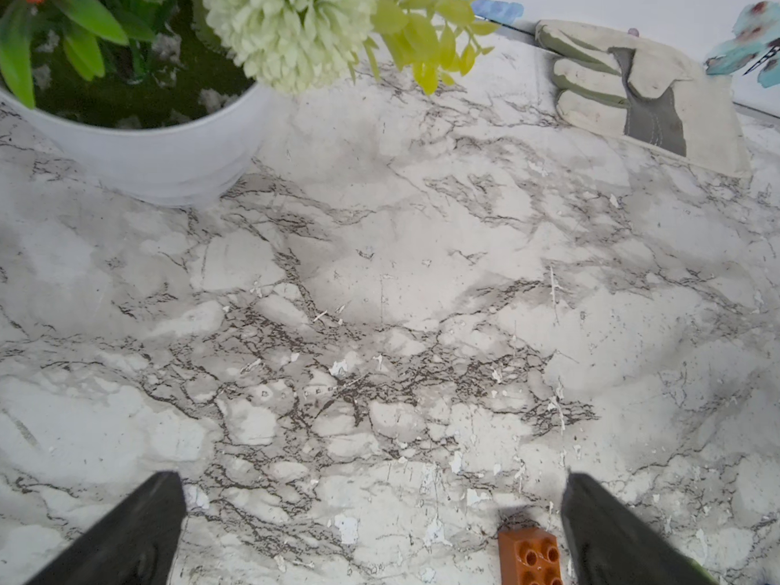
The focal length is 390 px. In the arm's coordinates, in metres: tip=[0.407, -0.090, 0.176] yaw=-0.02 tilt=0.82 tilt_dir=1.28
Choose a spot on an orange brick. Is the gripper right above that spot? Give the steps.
Orange brick: at (531, 564)
Spot straight below the gripper: (293, 436)
Error right in the picture ≈ 0.147 m
Error up in the picture ≈ -0.071 m
Picture right, in the arm's axes = (cos(yaw), sin(yaw)) = (cos(-0.02), sin(-0.02)) = (1.000, -0.020)
Picture up, in the arm's axes = (-sin(yaw), cos(yaw)) = (0.020, 1.000)
Move = error right × picture right + error up × picture up = 0.147 × (1.000, -0.020) + (-0.071) × (0.020, 1.000) = (0.146, -0.074) m
Goal = tip + move = (0.407, -0.090) + (0.146, -0.074) = (0.553, -0.164) m
Length of the move = √(0.146² + (-0.074)²) = 0.164 m
Lined up (within 0.02 m)? 0.164 ≥ 0.02, so no
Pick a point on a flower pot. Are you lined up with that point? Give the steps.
Flower pot: at (142, 152)
Spot straight below the gripper: (293, 436)
Error right in the picture ≈ -0.079 m
Error up in the picture ≈ 0.109 m
Picture right, in the arm's axes = (cos(yaw), sin(yaw)) = (cos(-0.02), sin(-0.02)) = (1.000, -0.020)
Picture up, in the arm's axes = (-sin(yaw), cos(yaw)) = (0.020, 1.000)
Move = error right × picture right + error up × picture up = -0.079 × (1.000, -0.020) + 0.109 × (0.020, 1.000) = (-0.077, 0.111) m
Goal = tip + move = (0.407, -0.090) + (-0.077, 0.111) = (0.330, 0.021) m
Length of the move = √((-0.077)² + 0.111²) = 0.135 m
Lined up (within 0.02 m)? 0.135 ≥ 0.02, so no
